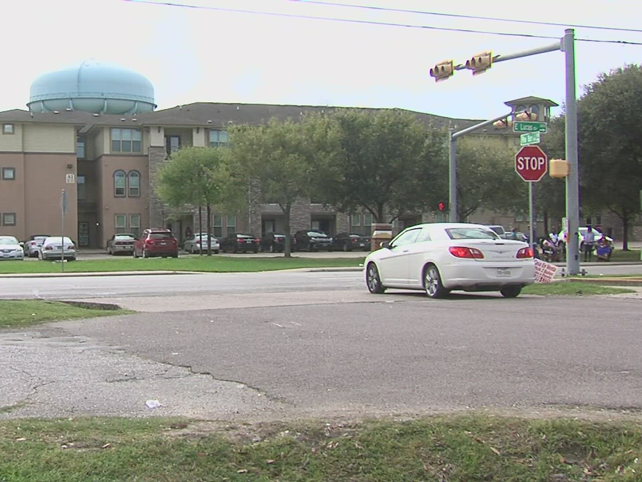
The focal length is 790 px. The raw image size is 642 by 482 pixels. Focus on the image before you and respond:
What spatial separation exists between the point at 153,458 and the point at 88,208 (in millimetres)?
64425

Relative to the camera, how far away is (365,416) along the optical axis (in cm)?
526

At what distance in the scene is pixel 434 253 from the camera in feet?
49.7

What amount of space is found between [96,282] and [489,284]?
12740 mm

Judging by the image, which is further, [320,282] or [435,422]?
[320,282]

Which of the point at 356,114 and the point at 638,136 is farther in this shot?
the point at 356,114

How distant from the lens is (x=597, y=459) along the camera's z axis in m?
4.39

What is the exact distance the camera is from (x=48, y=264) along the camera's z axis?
34626mm

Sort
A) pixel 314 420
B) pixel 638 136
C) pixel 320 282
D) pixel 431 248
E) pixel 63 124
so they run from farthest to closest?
pixel 63 124 → pixel 638 136 → pixel 320 282 → pixel 431 248 → pixel 314 420

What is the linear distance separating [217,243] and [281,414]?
49952 millimetres

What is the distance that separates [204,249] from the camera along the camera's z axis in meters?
54.1

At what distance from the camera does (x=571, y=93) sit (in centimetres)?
1945

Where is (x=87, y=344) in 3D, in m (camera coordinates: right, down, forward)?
(-2.67, 1.19, 9.09)

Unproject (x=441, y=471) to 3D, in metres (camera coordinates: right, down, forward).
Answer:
(0.65, 1.23, 4.24)

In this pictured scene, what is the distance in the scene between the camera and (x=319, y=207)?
65.4 m

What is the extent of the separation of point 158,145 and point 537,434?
57620 mm

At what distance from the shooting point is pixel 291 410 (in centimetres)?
574

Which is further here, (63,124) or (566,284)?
(63,124)

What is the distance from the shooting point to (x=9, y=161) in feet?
191

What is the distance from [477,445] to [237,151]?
37.9 meters

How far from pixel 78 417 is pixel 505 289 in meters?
11.2

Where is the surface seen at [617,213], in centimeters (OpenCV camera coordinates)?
(1918, -180, 5110)

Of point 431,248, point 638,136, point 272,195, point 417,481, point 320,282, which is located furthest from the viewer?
point 272,195
